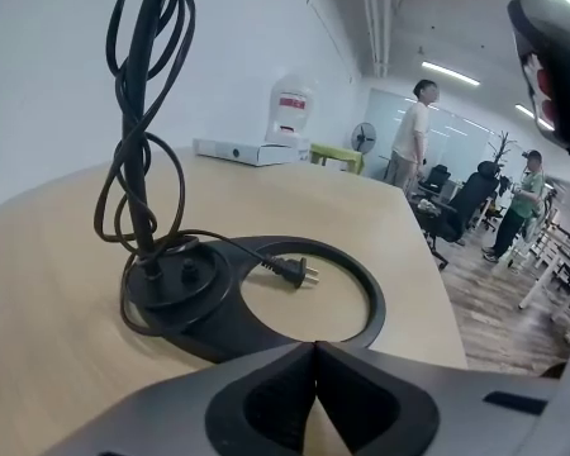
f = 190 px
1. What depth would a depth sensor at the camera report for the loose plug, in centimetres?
15.8cm
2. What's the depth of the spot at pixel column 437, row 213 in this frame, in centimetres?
132.8cm
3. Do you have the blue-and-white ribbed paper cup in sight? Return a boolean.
false
